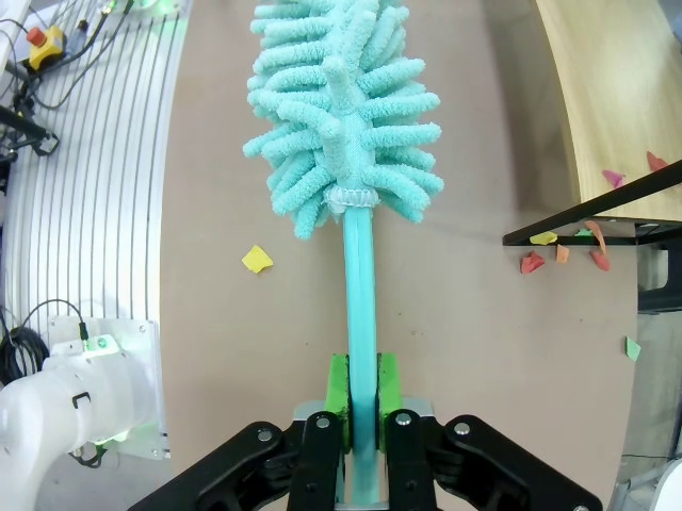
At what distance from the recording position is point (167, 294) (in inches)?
16.55

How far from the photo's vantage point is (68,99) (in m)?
0.597

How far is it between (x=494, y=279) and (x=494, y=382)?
11.6 cm

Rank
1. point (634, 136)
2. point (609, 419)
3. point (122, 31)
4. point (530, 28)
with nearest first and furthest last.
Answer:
point (634, 136) → point (609, 419) → point (530, 28) → point (122, 31)

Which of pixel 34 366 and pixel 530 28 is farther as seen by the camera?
pixel 34 366

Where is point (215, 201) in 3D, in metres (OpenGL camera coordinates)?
(-0.143, 0.072, -0.424)

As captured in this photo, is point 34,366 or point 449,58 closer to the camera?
point 449,58

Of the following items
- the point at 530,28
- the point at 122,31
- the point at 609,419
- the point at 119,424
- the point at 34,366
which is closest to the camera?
the point at 609,419

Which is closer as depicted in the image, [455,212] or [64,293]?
[455,212]

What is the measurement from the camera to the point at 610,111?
0.248 meters

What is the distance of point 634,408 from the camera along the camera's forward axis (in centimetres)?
116.5

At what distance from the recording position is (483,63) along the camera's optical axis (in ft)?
1.376

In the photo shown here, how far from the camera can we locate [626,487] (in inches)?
42.28

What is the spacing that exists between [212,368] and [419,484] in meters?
0.378

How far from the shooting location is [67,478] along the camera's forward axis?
872 mm

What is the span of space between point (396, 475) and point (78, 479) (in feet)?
4.248

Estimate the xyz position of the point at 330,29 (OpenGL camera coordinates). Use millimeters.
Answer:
(-3, 81, -117)

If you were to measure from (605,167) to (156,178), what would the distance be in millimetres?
614

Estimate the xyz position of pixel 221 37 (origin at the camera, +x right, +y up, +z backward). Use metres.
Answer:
(-0.160, 0.303, -0.438)

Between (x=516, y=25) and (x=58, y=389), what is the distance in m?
0.772

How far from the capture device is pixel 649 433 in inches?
45.01

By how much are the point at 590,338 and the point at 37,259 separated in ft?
2.983

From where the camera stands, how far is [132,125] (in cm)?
58.5
